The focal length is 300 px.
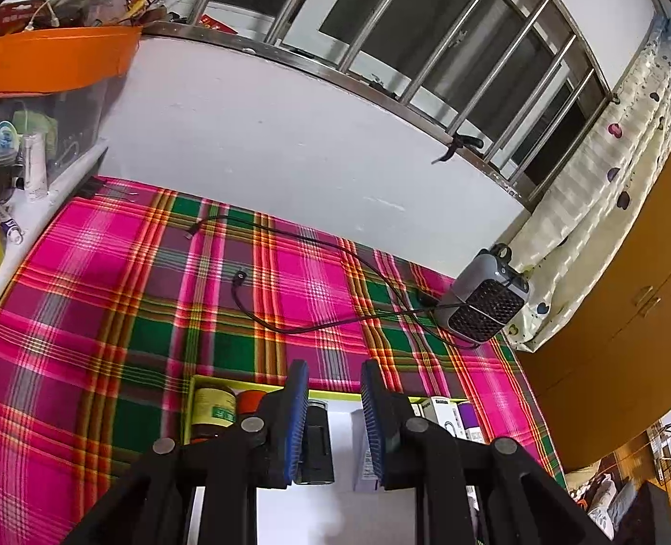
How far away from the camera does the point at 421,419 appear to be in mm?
78

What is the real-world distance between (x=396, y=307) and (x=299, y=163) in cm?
33.0

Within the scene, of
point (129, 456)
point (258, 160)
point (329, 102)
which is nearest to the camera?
point (129, 456)

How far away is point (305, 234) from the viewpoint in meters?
0.420

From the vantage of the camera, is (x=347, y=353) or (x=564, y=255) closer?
(x=347, y=353)

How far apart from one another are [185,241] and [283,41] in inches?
16.45

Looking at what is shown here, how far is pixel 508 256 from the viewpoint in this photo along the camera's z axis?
0.398 meters

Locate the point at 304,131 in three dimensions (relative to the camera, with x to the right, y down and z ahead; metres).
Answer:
(-0.056, -0.260, 0.497)

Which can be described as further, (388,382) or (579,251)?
(579,251)

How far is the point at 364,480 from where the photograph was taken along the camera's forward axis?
0.650 feet

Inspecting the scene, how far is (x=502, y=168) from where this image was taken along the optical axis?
735mm

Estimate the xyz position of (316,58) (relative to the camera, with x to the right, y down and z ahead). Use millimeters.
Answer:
(-35, -395, 438)

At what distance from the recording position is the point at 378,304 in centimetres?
38.5

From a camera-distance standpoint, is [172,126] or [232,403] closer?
[232,403]

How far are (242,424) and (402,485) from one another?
0.049 metres

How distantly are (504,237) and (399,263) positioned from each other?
0.551 m

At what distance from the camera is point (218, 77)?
0.384 m

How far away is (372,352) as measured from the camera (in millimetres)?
316

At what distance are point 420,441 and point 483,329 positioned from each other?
1.252ft

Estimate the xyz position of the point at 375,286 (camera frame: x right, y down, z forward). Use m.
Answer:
(0.056, 0.020, 0.413)

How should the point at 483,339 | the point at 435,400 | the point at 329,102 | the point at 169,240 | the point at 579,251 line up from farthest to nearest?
the point at 579,251 → the point at 329,102 → the point at 483,339 → the point at 169,240 → the point at 435,400

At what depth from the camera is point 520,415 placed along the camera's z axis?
36.0cm

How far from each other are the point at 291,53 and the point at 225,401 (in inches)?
19.73
